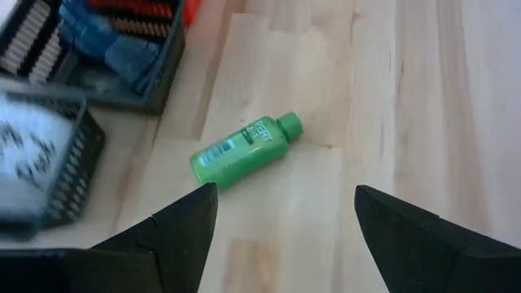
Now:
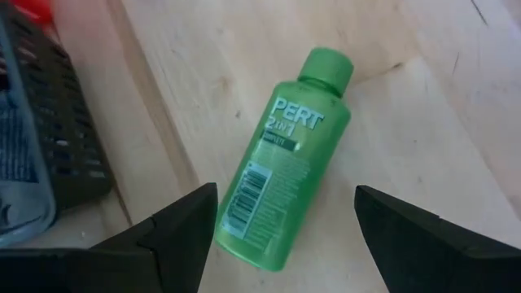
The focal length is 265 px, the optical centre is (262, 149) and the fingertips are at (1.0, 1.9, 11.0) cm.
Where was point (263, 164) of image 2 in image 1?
[233, 142]
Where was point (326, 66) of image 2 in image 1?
[289, 122]
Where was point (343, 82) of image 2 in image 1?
[294, 135]
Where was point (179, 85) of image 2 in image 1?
[225, 90]
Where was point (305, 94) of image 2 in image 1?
[272, 126]
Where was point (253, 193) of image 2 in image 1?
[221, 150]
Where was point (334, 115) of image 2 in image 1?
[277, 142]
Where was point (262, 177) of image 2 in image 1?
[229, 147]
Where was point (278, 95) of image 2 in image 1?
[261, 120]
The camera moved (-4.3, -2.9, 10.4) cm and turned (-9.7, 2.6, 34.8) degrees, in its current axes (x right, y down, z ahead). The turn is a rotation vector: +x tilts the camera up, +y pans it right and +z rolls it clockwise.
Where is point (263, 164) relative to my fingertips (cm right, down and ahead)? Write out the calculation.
Same point in image 1: (233, 142)
Lens distortion: small
Without the rotation = (233, 142) rotated by (9.7, -2.6, -34.8) degrees = (209, 121)
Disparity in x = 209 - 263 = -54 px
Pixels from centre = 209 - 262 = -53 px
Depth = (focal length * move right - pixels from centre * move ahead) / disparity = (265 * (-4.3) - (-53) * 10.4) / (-54) = (-1139.5 - (-551.2)) / (-54) = -588.3 / (-54) = 10.9 cm
Right of the camera = (x - centre x) * depth / focal length = (263 - 262) * 10.9 / 265 = 0.0 cm
Down from the camera = (y - centre y) * depth / focal length = (164 - 149) * 10.9 / 265 = 0.6 cm
Offset = (right, down, depth) - fingertips = (0.0, 0.6, 10.9) - (1.0, 1.9, 11.0) = (-1.0, -1.3, -0.1) cm
Between the fingers? maybe
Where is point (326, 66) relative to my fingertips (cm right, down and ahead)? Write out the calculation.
Same point in image 1: (289, 122)
Lens distortion: small
Without the rotation = (289, 122) rotated by (9.7, -2.6, -34.8) degrees = (244, 71)
Disparity in x = 244 - 326 = -82 px
Pixels from centre = 244 - 262 = -18 px
Depth = (focal length * move right - pixels from centre * move ahead) / disparity = (265 * (-4.3) - (-18) * 10.4) / (-82) = (-1139.5 - (-187.2)) / (-82) = -952.3 / (-82) = 11.6 cm
Right of the camera = (x - centre x) * depth / focal length = (326 - 262) * 11.6 / 265 = 2.8 cm
Down from the camera = (y - centre y) * depth / focal length = (66 - 149) * 11.6 / 265 = -3.6 cm
Offset = (right, down, depth) - fingertips = (2.8, -3.6, 11.6) - (1.0, 1.9, 11.0) = (1.8, -5.5, 0.6) cm
Between the fingers? no
